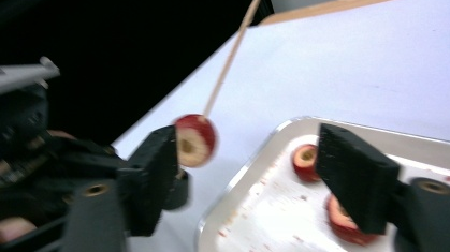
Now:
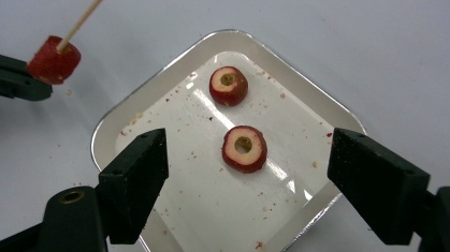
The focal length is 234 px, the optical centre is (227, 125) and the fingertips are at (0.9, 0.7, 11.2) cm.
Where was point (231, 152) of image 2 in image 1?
[339, 218]
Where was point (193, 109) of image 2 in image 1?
[284, 194]
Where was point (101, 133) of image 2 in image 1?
[204, 235]
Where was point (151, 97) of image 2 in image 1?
[242, 194]
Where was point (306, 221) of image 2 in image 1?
out of view
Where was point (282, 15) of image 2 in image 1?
[337, 96]
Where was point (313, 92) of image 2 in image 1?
[402, 141]
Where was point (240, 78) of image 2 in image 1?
[317, 151]
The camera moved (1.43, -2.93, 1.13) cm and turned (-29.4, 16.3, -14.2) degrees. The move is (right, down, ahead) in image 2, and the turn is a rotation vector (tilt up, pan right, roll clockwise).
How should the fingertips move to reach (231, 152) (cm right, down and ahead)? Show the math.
In image 1: (339, 218)
Lens distortion: small
Corrected for the turn = (339, 218) rotated by (29.4, -16.3, 14.2) degrees = (251, 105)
Shift in y = 105 - 152 = -47 px
Pixels from centre = 105 - 125 = -20 px
Depth = (focal length * move down - pixels from centre * move ahead) / shift = (234 * (-2.93) - (-20) * 1.13) / (-47) = (-685.62 - (-22.6)) / (-47) = -663.02 / (-47) = 14.1 cm
Right of the camera = (x - centre x) * depth / focal length = (231 - 227) * 14.1 / 234 = 0.2 cm
Down from the camera = (y - centre y) * depth / focal length = (152 - 125) * 14.1 / 234 = 1.6 cm
From the fingertips = (right, down, depth) - fingertips = (0.2, 1.6, 14.1) - (0.9, 0.7, 11.2) = (-0.7, 0.9, 2.9) cm
Is that point where the fingertips would close? no
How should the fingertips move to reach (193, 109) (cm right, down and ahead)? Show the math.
In image 1: (284, 194)
Lens distortion: small
Corrected for the turn = (284, 194) rotated by (29.4, -16.3, 14.2) degrees = (212, 74)
Shift in y = 74 - 109 = -35 px
Pixels from centre = 74 - 125 = -51 px
Depth = (focal length * move down - pixels from centre * move ahead) / shift = (234 * (-2.93) - (-51) * 1.13) / (-35) = (-685.62 - (-57.63)) / (-35) = -627.99 / (-35) = 17.9 cm
Right of the camera = (x - centre x) * depth / focal length = (193 - 227) * 17.9 / 234 = -2.6 cm
Down from the camera = (y - centre y) * depth / focal length = (109 - 125) * 17.9 / 234 = -1.2 cm
From the fingertips = (right, down, depth) - fingertips = (-2.6, -1.2, 17.9) - (0.9, 0.7, 11.2) = (-3.5, -1.9, 6.7) cm
Is that point where the fingertips would close? no
